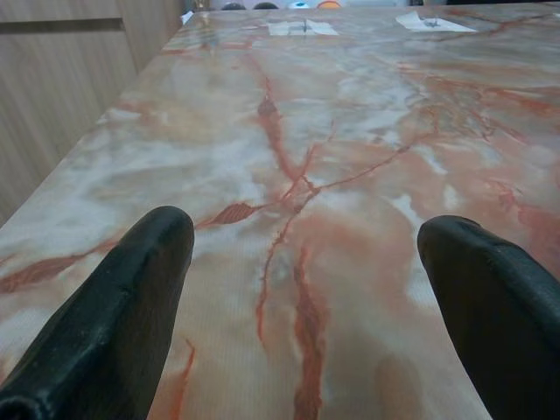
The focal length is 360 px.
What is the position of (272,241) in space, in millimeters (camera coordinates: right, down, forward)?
(-5, 17, 166)

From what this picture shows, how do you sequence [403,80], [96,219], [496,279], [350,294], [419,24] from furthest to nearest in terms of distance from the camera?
[419,24] → [403,80] → [96,219] → [350,294] → [496,279]

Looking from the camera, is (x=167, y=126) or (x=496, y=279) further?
(x=167, y=126)

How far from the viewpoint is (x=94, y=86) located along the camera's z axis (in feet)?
2.60

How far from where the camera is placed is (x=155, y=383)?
7.4 centimetres

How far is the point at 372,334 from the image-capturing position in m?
0.13

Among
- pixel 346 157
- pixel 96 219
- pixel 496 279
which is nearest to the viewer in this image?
pixel 496 279

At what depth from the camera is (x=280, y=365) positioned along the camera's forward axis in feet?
0.39

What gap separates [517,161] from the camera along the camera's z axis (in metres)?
0.22

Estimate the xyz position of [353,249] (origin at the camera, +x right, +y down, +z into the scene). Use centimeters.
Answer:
(3.2, 2.0, 16.1)

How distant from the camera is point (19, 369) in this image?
0.169 ft

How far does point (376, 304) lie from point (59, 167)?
0.686ft

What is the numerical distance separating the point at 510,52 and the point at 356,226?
0.41 m

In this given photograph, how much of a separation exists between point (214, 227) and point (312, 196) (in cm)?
5.6

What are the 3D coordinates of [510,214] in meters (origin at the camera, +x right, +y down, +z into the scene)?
(0.117, 0.005, 0.181)

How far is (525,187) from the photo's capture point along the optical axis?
7.85 inches

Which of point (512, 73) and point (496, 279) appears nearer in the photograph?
point (496, 279)

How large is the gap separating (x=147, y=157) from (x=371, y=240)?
0.15 m

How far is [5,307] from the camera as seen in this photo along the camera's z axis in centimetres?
13.9

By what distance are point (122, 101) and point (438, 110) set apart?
0.27m

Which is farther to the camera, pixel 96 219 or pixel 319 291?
pixel 96 219

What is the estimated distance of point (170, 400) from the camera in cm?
10.9

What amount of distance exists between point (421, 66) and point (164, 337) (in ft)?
1.32
